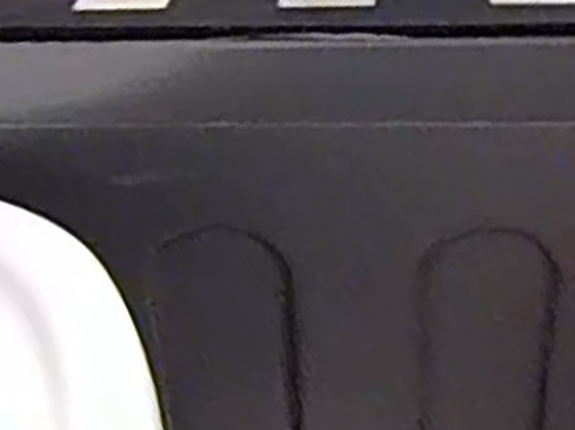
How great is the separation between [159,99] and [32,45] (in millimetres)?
44

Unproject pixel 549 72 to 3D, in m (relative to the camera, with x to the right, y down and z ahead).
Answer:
(0.083, -0.045, 0.367)

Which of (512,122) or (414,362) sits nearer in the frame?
(512,122)

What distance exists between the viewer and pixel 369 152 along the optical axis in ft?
1.284

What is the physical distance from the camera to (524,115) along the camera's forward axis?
1.239 ft

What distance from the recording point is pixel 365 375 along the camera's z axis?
468 mm

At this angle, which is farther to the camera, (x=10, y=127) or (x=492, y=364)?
(x=492, y=364)

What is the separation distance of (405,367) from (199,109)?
14.6 centimetres

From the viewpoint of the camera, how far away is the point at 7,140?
0.403 m

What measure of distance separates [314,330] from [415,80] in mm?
125

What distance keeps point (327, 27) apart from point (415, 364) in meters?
0.158

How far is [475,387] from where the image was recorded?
0.467m

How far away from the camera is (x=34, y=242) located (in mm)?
352

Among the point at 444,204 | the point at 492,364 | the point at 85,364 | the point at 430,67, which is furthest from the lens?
the point at 492,364

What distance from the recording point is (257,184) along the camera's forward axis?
403 millimetres

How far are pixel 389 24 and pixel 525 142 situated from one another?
0.062 meters

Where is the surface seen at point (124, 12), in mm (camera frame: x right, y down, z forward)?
(-55, -68, 388)

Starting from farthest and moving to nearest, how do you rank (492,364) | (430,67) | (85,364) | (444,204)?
(492,364)
(444,204)
(430,67)
(85,364)

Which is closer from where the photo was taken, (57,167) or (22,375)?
(22,375)

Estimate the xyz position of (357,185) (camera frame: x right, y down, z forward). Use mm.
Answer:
(24, -10, 402)

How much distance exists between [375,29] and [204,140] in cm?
7.1

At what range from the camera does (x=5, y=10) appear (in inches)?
15.60

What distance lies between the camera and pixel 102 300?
333 millimetres
